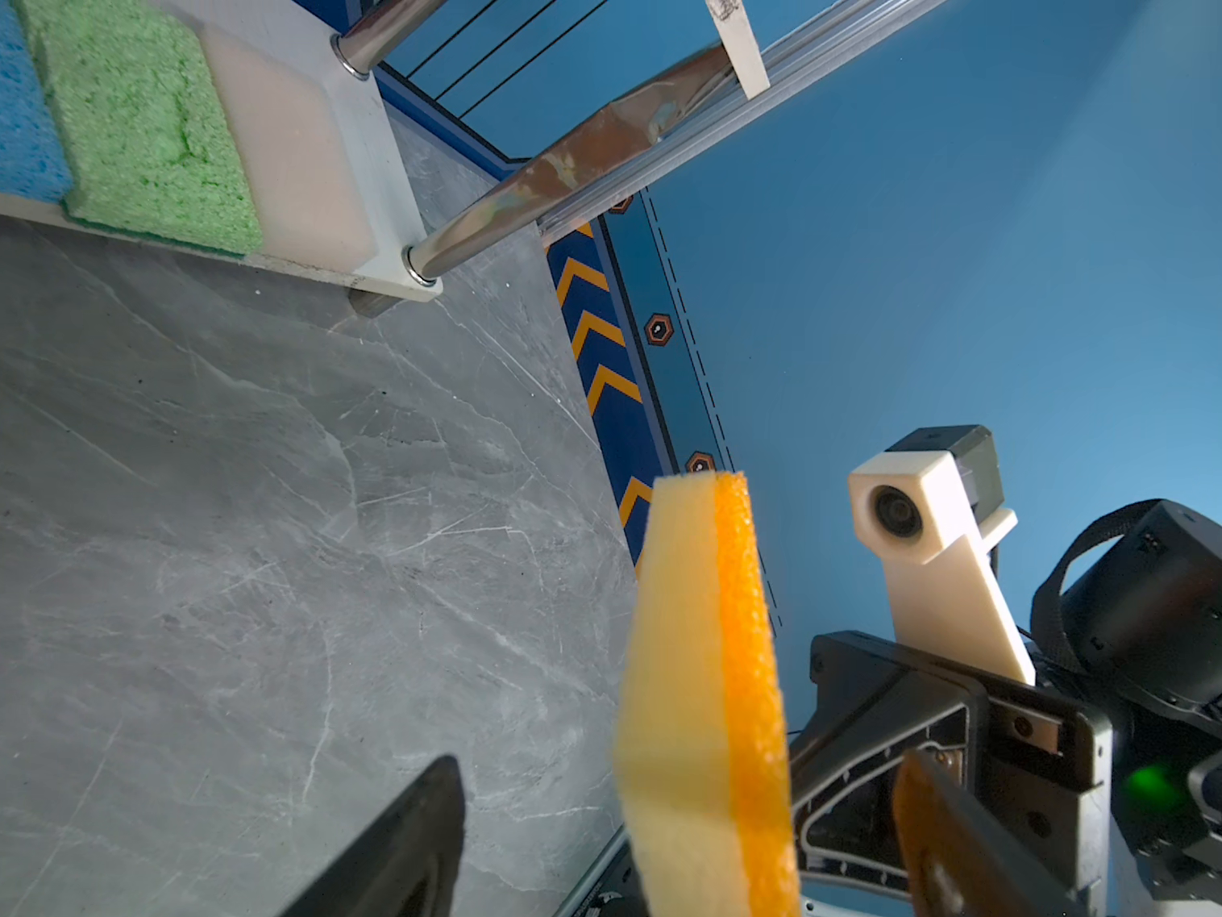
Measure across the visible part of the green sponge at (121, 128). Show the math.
True span: about 7.9 cm
Opposite edges: (63, 143), (220, 103)
Span in pixels = sqrt((220 - 63)^2 + (143 - 103)^2) = 162 px
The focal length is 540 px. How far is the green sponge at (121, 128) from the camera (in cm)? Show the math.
Depth = focal length * true span / span in pixels = 540 * 7.9 / 162 = 26.3 cm
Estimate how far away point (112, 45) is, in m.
0.25
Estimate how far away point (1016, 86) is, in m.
0.61
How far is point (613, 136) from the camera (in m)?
0.35
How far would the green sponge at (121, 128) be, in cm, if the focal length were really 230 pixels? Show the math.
Depth = focal length * true span / span in pixels = 230 * 7.9 / 162 = 11.2 cm
